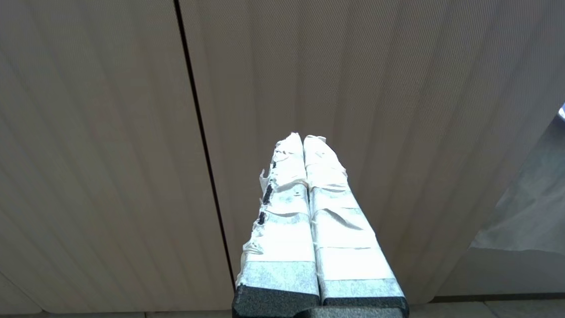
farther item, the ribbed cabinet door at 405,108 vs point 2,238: point 2,238
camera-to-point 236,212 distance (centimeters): 46.3
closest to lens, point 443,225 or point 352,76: point 352,76
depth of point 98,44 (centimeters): 29.8
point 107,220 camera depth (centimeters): 46.6
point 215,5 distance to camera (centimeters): 28.3
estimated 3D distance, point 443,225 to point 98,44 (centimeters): 51.6
